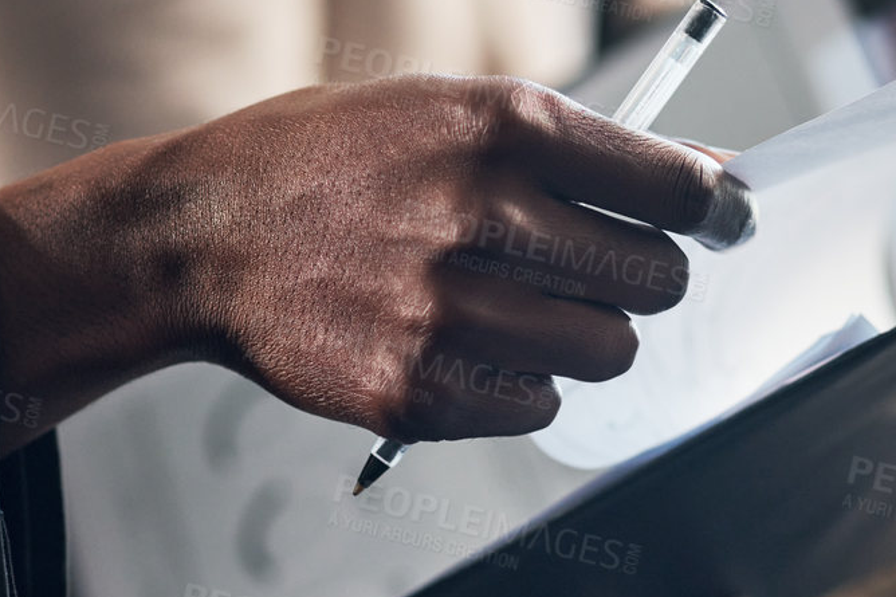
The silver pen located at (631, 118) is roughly 0.9 centimetres across.
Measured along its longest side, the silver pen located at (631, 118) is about 13.9 centimetres.
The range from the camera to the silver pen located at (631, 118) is 38.0 centimetres.
